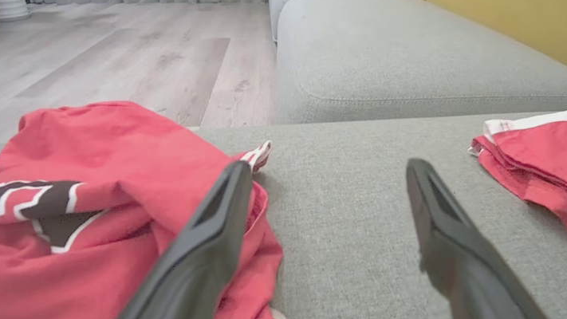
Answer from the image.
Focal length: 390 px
Compute the depth of the point at (120,264) in camera coordinates. Answer in centimeters.
=> 16.8 cm
Compare the depth of the point at (61,198) and the point at (524,96); which is closer to the camera?
=> the point at (61,198)
I wonder if the point at (219,250) is further away from the camera than the point at (256,40). (yes/no)
=> no
From where the camera sits, does the point at (416,5) lie nearer than the point at (285,266)? (yes/no)
=> no
Checking: how far is the point at (256,40) from the point at (61,198), in centimeters?
=> 218.3 cm
Based on this photo, what's the distance between the point at (219,250) and the point at (285,266), in centimeters?
=> 15.6 cm
Roughly how far is the point at (120,264) from the point at (416,5) in the actual scene, in centimeters?
=> 126.0 cm
